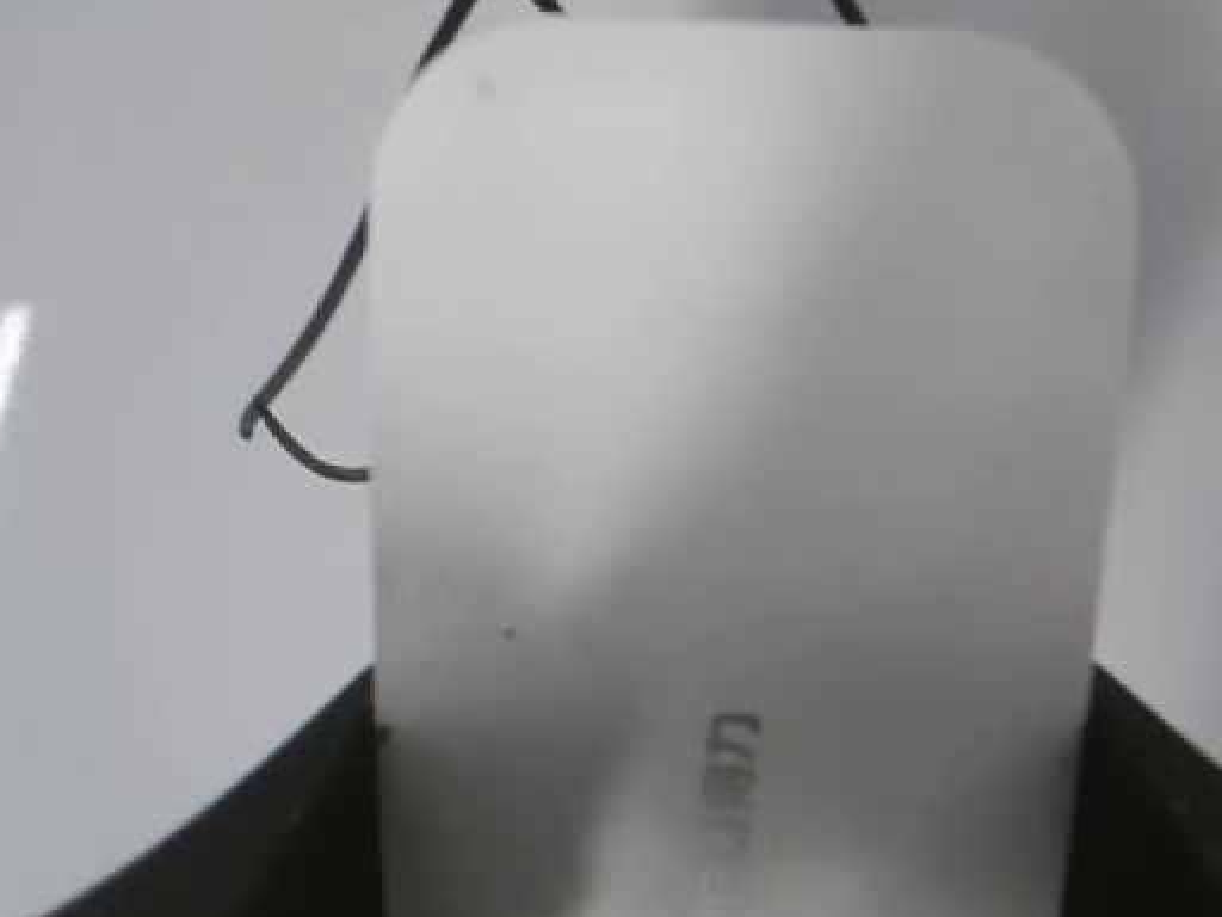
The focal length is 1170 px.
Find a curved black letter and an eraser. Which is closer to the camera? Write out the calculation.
Curved black letter: at (313, 462), depth ≈ 21.2 cm
Eraser: at (750, 433), depth ≈ 9.8 cm
Comparison: 9.8 < 21.2
Answer: eraser
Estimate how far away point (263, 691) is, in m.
0.22
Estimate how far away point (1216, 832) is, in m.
0.09
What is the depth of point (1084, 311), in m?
0.10
